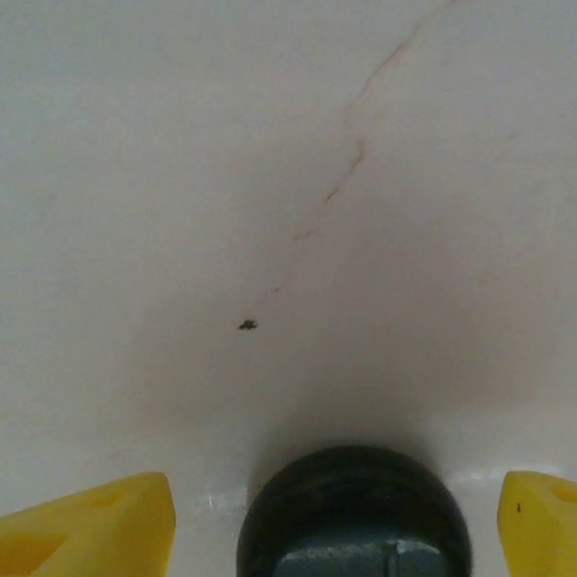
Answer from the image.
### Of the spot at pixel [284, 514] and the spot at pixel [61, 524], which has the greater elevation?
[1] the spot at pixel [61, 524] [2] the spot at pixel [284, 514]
[1]

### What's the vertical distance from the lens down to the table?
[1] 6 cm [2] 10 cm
[2]

